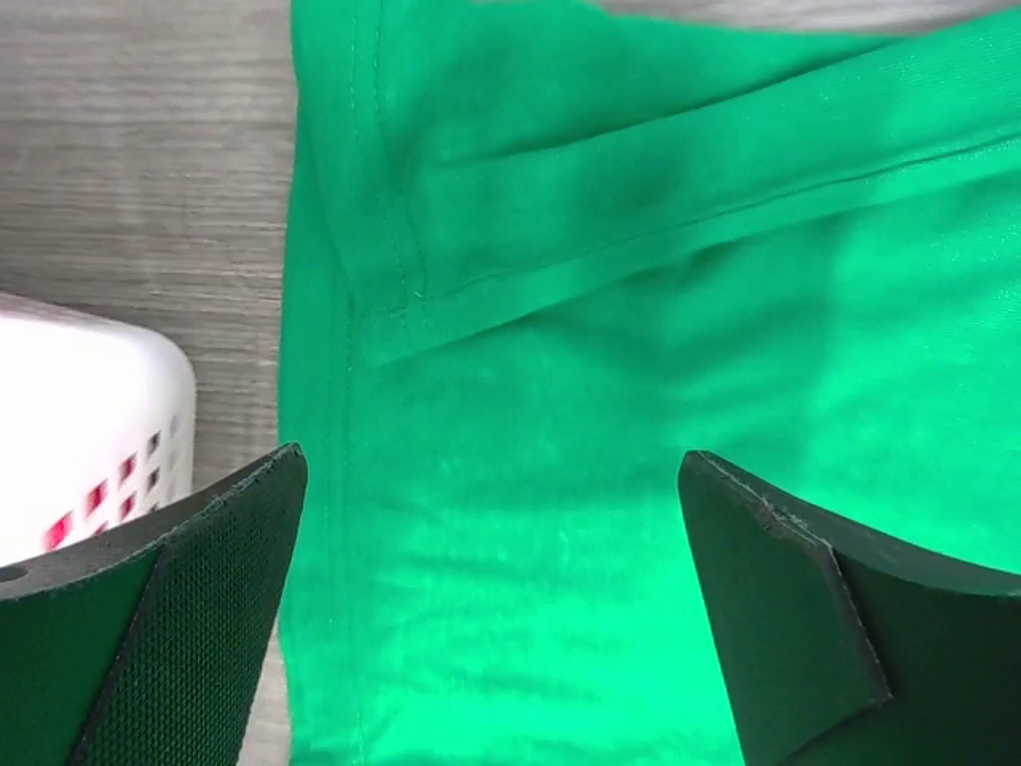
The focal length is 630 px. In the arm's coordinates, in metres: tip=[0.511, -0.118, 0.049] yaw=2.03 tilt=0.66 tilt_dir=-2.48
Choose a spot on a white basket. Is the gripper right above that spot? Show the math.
White basket: at (98, 391)
Going straight down, the gripper lands at: (515, 426)
Error right in the picture ≈ -0.086 m
Error up in the picture ≈ 0.019 m
Picture right, in the arm's axes = (cos(yaw), sin(yaw)) = (cos(2.03), sin(2.03)) = (-0.443, 0.896)
Picture up, in the arm's axes = (-sin(yaw), cos(yaw)) = (-0.896, -0.443)
Move = error right * picture right + error up * picture up = -0.086 * (-0.443, 0.896) + 0.019 * (-0.896, -0.443) = (0.021, -0.085) m
New position = tip + move = (0.511, -0.118) + (0.021, -0.085) = (0.532, -0.203) m
Distance to move = sqrt(0.021^2 + (-0.085)^2) = 0.088 m
Lined up (within 0.02 m)? 0.088 >= 0.02, so no
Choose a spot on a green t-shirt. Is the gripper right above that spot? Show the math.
Green t-shirt: at (597, 246)
Going straight down, the gripper lands at: (515, 426)
Error right in the picture ≈ 0.021 m
Error up in the picture ≈ 0.050 m
Picture right, in the arm's axes = (cos(yaw), sin(yaw)) = (cos(2.03), sin(2.03)) = (-0.443, 0.896)
Picture up, in the arm's axes = (-sin(yaw), cos(yaw)) = (-0.896, -0.443)
Move = error right * picture right + error up * picture up = 0.021 * (-0.443, 0.896) + 0.050 * (-0.896, -0.443) = (-0.054, -0.003) m
New position = tip + move = (0.511, -0.118) + (-0.054, -0.003) = (0.457, -0.121) m
Distance to move = sqrt((-0.054)^2 + (-0.003)^2) = 0.054 m
Lined up (within 0.02 m)? 0.054 >= 0.02, so no
